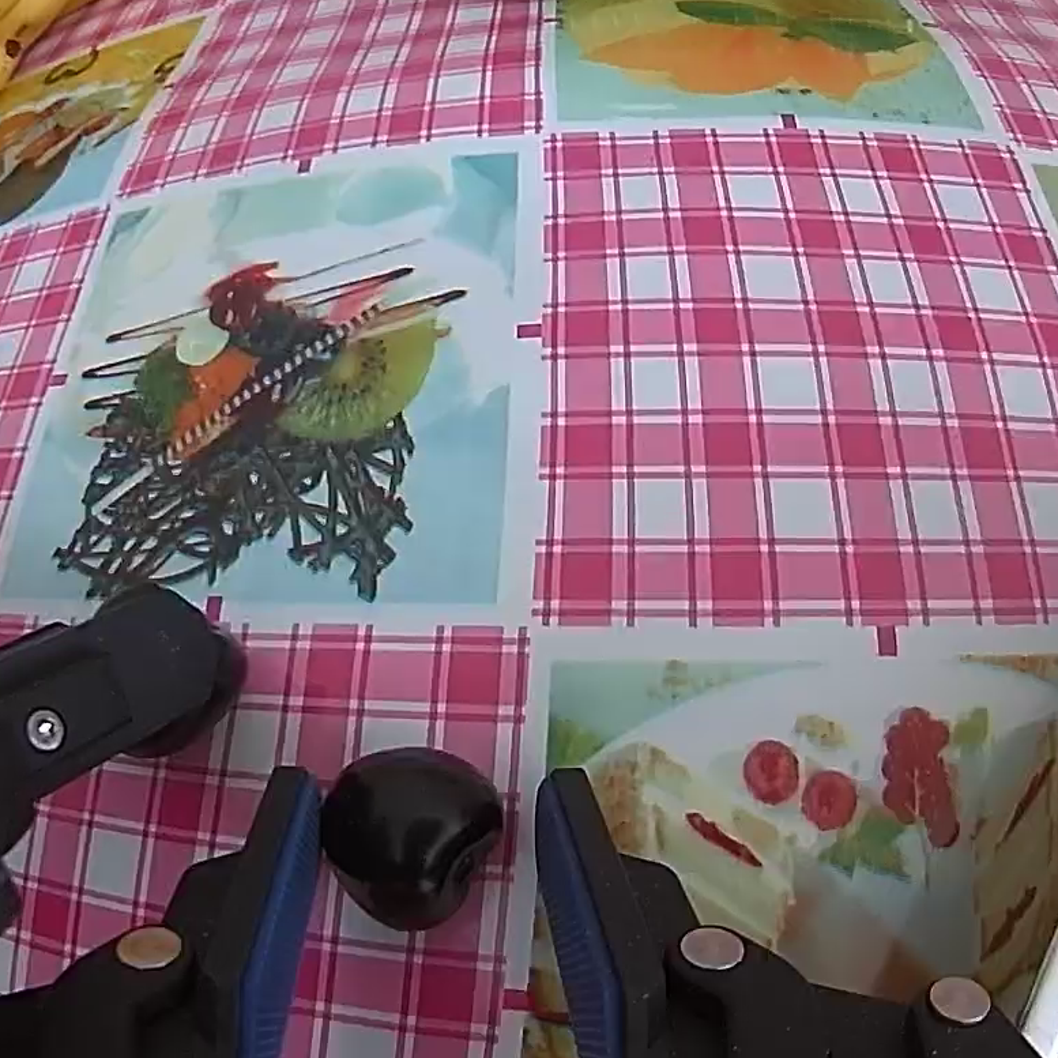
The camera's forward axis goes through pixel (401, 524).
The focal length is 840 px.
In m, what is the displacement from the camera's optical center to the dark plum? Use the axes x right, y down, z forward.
[-0.001, 0.037, 0.113]
